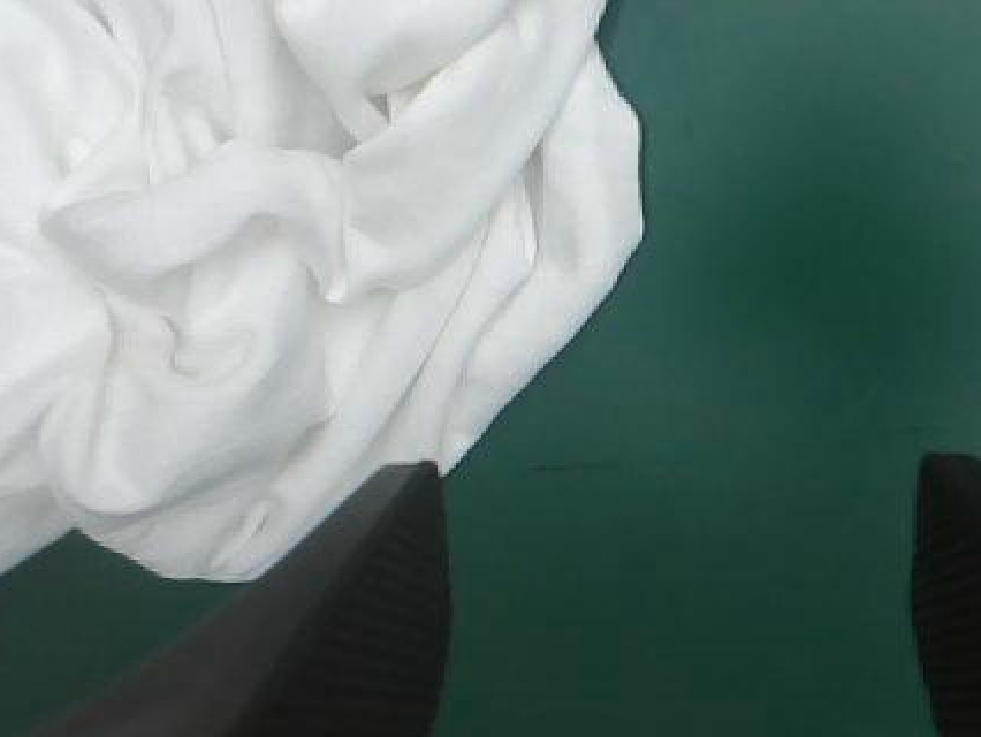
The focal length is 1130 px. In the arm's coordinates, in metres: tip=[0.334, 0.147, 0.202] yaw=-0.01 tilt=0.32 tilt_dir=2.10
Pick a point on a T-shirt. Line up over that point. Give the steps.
T-shirt: at (268, 157)
Spot straight below the gripper: (753, 342)
Error right in the image ≈ -0.091 m
Error up in the image ≈ 0.037 m
Image right, in the arm's axes = (cos(yaw), sin(yaw)) = (cos(-0.01), sin(-0.01)) = (1.000, -0.010)
Image up, in the arm's axes = (-sin(yaw), cos(yaw)) = (0.010, 1.000)
Move = error right · image right + error up · image up = -0.091 · (1.000, -0.010) + 0.037 · (0.010, 1.000) = (-0.091, 0.038) m
Target = tip + move = (0.334, 0.147) + (-0.091, 0.038) = (0.243, 0.185) m
Distance to move = √((-0.091)² + 0.038²) = 0.099 m
Lined up to begin with (within 0.02 m)? 0.099 ≥ 0.02, so no
